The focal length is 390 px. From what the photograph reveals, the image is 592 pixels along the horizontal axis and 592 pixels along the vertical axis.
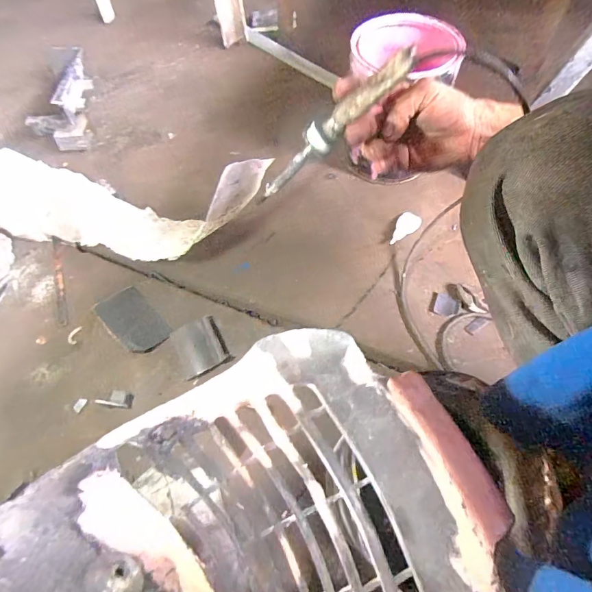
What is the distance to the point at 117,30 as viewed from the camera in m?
0.958

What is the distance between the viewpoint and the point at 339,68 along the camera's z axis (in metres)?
1.117

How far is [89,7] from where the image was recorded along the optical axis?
948 millimetres

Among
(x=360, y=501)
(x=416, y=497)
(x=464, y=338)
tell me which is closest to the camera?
(x=416, y=497)

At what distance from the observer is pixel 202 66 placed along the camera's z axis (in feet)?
2.795

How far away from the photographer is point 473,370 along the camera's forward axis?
0.537m

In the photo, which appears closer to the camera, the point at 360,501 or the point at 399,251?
the point at 360,501

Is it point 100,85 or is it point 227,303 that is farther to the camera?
point 100,85

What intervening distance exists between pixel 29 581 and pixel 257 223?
531 mm

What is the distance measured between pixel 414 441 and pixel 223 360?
352mm

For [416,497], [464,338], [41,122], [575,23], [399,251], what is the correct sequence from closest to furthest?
1. [416,497]
2. [464,338]
3. [399,251]
4. [41,122]
5. [575,23]

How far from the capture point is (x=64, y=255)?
0.642 metres

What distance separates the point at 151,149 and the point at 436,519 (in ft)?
2.522

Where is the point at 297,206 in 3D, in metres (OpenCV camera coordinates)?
(0.002, -0.154, 0.668)

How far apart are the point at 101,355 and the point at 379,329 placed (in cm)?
40.4

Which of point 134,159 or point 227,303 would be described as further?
point 134,159

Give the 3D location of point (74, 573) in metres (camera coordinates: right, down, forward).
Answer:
(-0.223, 0.279, 0.390)

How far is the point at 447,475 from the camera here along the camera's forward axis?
0.217m

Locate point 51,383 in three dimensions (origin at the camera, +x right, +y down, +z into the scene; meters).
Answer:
(-0.343, 0.122, 0.543)

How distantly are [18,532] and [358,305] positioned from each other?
464mm

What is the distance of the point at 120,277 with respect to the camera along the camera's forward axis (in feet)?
2.046

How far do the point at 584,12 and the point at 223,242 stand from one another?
86.3cm

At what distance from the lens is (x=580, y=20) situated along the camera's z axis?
802mm
